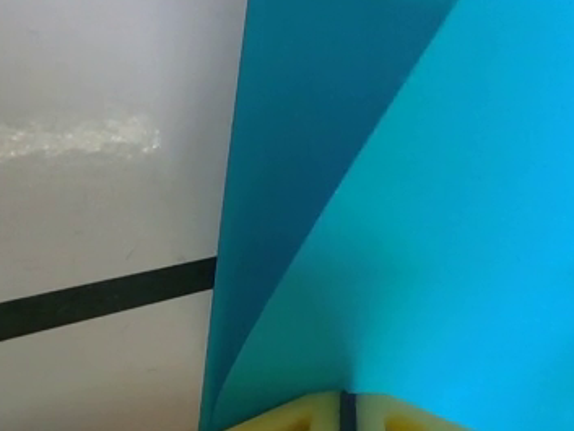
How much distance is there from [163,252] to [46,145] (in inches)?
0.72

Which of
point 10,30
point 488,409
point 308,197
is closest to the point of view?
point 10,30

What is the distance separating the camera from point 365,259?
3.74 inches

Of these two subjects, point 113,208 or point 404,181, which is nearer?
point 113,208

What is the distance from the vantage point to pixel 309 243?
89mm

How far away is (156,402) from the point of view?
0.262ft

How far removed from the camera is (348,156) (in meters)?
0.091

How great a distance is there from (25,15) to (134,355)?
0.039 metres

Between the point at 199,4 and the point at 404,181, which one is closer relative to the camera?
the point at 199,4

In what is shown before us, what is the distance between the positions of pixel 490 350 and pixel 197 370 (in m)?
0.058

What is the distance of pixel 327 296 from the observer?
3.63 inches

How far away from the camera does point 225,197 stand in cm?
8.1

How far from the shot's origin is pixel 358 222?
9.4 centimetres

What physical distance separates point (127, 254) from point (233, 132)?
0.77 inches

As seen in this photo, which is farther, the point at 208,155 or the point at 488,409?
the point at 488,409

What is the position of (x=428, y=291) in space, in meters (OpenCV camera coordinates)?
(0.023, 0.012, 0.103)

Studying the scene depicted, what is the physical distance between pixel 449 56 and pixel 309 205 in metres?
0.034

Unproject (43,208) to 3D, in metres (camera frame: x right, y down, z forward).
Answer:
(-0.025, -0.001, 0.069)

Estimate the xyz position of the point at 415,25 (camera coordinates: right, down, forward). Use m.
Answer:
(0.020, -0.029, 0.096)

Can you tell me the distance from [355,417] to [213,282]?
0.025 metres

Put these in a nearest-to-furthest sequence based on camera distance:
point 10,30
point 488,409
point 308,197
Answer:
point 10,30 < point 308,197 < point 488,409

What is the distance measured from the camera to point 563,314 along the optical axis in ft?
0.419

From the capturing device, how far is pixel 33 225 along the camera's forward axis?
6.9 cm
